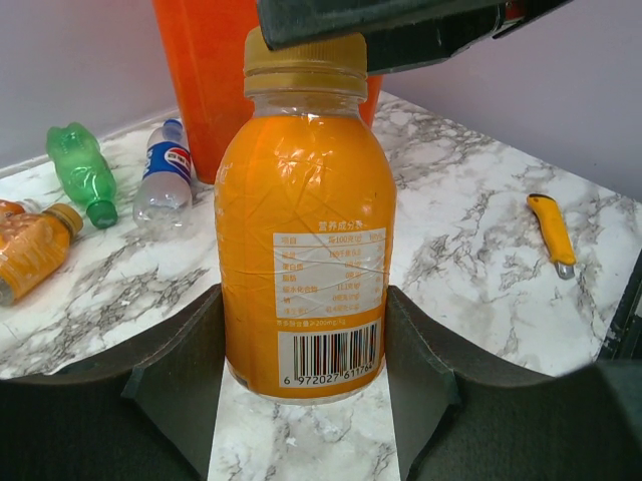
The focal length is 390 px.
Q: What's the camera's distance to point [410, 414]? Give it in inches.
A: 3.8
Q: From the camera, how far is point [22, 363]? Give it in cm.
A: 35.5
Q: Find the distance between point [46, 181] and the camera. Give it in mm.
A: 535
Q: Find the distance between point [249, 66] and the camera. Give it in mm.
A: 115
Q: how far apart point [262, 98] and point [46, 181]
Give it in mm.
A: 556
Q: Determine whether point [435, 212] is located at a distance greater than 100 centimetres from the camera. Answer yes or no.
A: no
